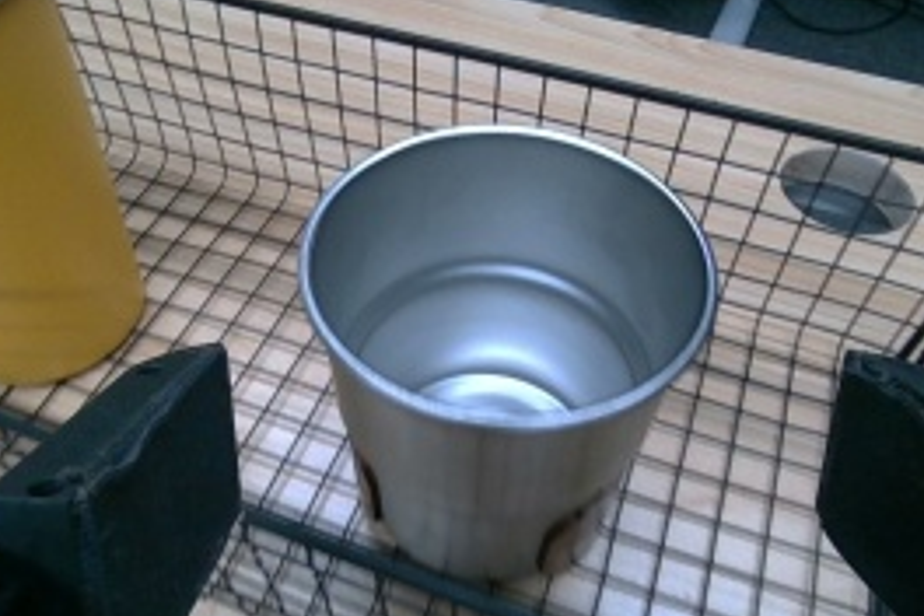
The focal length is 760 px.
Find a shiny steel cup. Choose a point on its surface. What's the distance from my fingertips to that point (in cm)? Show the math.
Where the fingertips would meet: at (524, 408), depth ≈ 11.2 cm
Shiny steel cup: at (509, 274), depth ≈ 19.9 cm
Forward = object depth − fingertip depth = 19.9 − 11.2 = 8.7 cm
Right of the fingertips ≈ 0.3 cm
Down from the fingertips ≈ -3.0 cm
Straight-line distance = √(forward² + right² + down²) = √(8.7² + 0.3² + (-3.0)²) = 9.2 cm
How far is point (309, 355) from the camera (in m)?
0.237
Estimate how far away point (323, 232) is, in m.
0.153
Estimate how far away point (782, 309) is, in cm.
25.3
